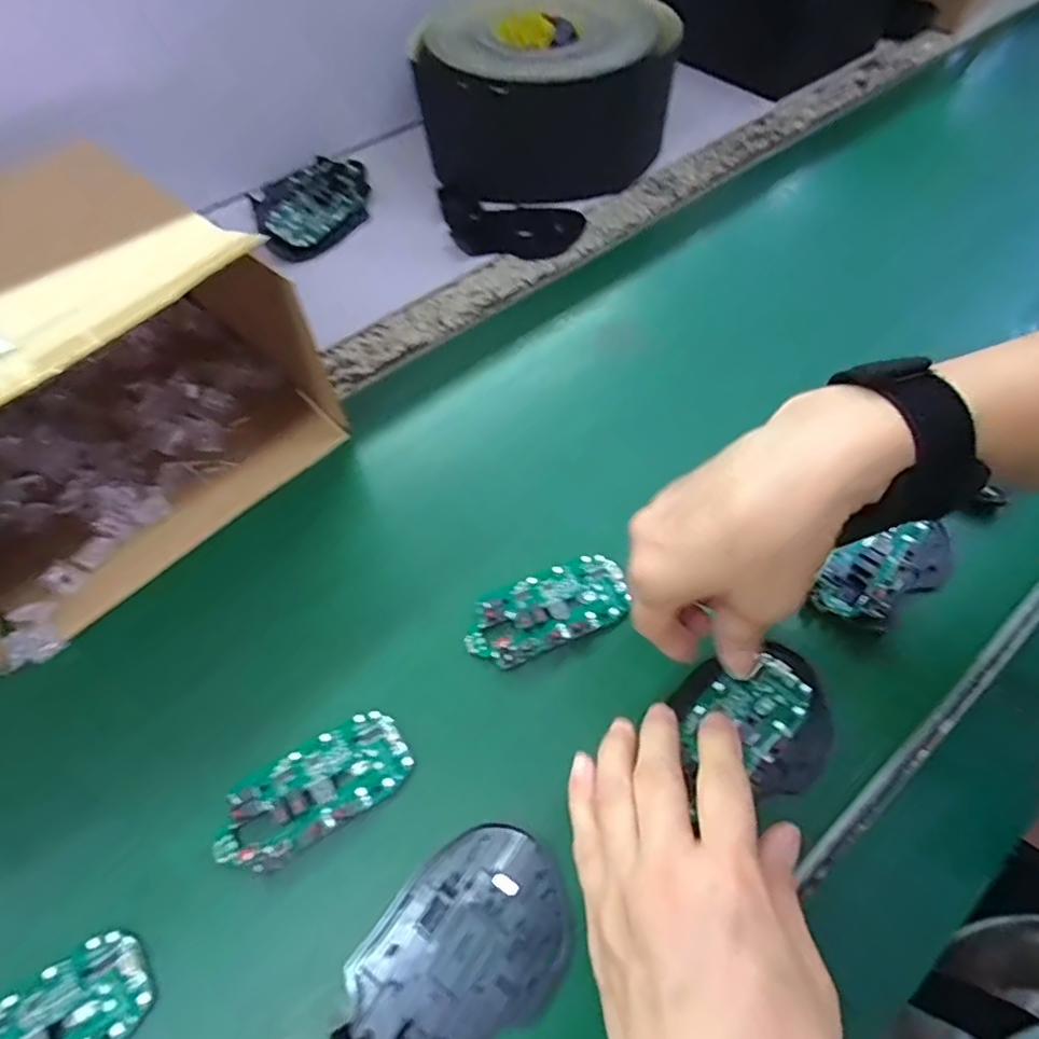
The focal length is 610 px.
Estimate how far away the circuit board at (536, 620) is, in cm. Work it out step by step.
Edge pixels: (464, 646), (625, 578)
Actual size ~ 10.2 cm
Apparent size = sqrt((625 - 464)**2 + (646 - 578)**2) = 175 px
Distance from the camera = focal length * actual size / apparent size = 610 * 10.2 / 175 = 35.6 cm
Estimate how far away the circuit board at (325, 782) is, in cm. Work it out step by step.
Edge pixels: (212, 855), (401, 735)
Actual size ~ 11.4 cm
Apparent size = sqrt((401 - 212)**2 + (855 - 735)**2) = 224 px
Distance from the camera = focal length * actual size / apparent size = 610 * 11.4 / 224 = 31.0 cm
